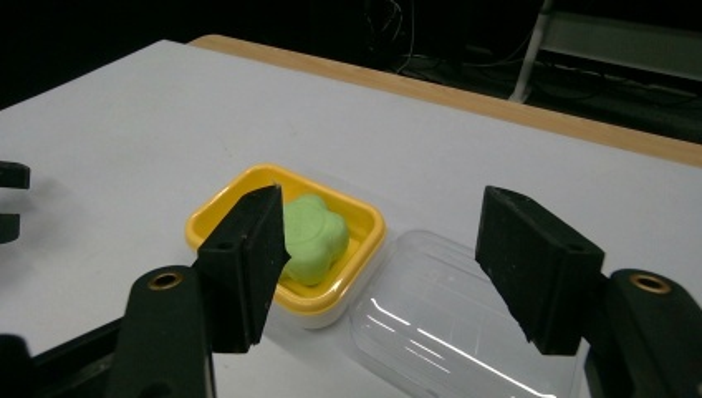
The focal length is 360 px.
By my estimate, the spot at [414, 191] is 320 millimetres from the camera.
The range from the camera to the spot at [345, 252] is 251 millimetres.
The camera sees the spot at [335, 98] at a depth of 439 millimetres.
The camera sees the spot at [386, 47] at a depth of 1860 millimetres.
The spot at [222, 176] sits 348 millimetres from the camera.
The estimated distance from the spot at [335, 98] to the spot at [197, 199] is 205 millimetres.
